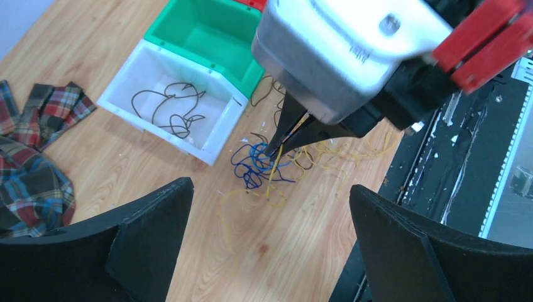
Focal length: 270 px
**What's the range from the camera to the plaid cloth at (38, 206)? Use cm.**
The depth is 40.2 cm.

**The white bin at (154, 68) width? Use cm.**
Looks like 12.0 cm.

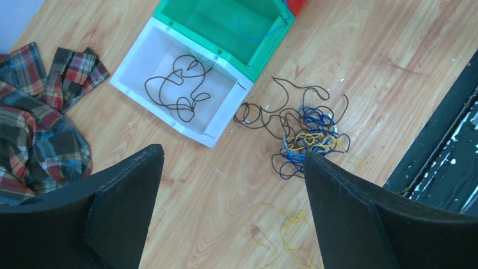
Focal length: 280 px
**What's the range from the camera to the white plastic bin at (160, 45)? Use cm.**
The depth is 45.7 cm.

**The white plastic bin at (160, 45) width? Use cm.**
Looks like 11.9 cm.

